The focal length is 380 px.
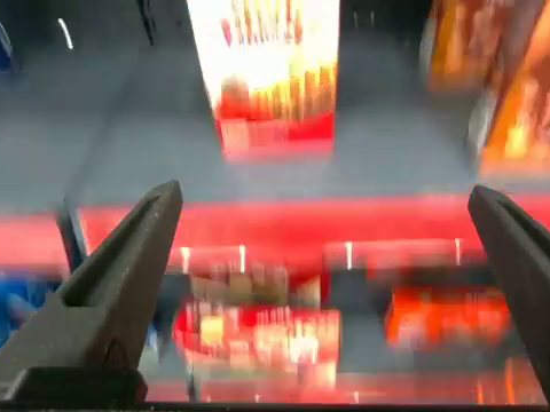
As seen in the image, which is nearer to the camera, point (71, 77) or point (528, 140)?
point (528, 140)

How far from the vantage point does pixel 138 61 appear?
0.436 metres

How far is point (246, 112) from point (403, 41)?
0.865 feet

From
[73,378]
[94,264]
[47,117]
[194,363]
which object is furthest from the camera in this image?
[194,363]

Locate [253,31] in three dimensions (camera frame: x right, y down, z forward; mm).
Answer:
(-14, -117, 249)

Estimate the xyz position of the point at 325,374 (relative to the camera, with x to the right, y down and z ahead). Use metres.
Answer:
(0.076, 0.249, 0.545)

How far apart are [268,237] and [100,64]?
304 millimetres

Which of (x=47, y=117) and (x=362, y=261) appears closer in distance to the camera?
(x=362, y=261)

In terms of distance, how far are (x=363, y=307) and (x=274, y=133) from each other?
1.457 ft

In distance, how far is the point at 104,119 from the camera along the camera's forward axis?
1.187ft

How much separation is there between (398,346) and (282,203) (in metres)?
0.443

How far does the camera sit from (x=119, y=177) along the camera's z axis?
30.5 centimetres

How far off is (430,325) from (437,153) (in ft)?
1.179

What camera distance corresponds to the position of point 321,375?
0.548 m

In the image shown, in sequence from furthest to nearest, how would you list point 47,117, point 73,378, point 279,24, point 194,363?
point 194,363 → point 47,117 → point 279,24 → point 73,378

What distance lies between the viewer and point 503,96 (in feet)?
0.810

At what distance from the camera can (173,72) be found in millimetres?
414

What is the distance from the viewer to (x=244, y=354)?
1.747 ft

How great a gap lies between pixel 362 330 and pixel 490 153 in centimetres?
42.5

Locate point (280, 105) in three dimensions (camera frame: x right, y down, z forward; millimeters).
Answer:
(5, -78, 289)

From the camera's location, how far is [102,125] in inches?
14.03

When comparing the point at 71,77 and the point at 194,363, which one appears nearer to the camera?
the point at 71,77

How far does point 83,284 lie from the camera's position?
8.1 centimetres
